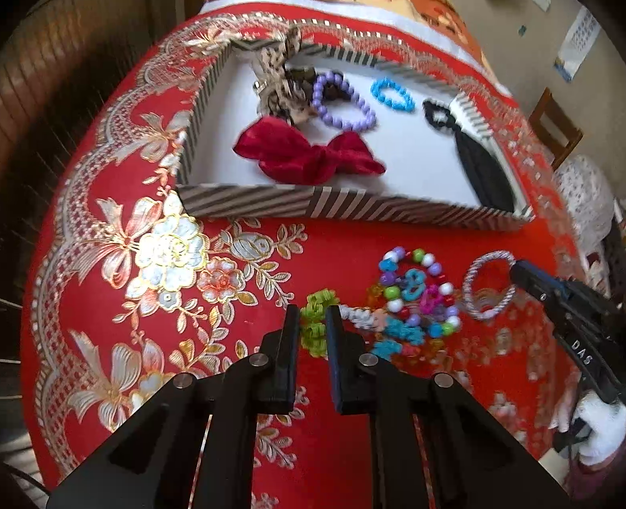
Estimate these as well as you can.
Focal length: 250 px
distance from camera to the leopard-print bow @ 282,77 (m): 0.194
deeper object, the spot at pixel 509,336 vs the black pouch @ 482,169: black pouch @ 482,169
the spot at pixel 345,432 depth estimate (m): 0.123
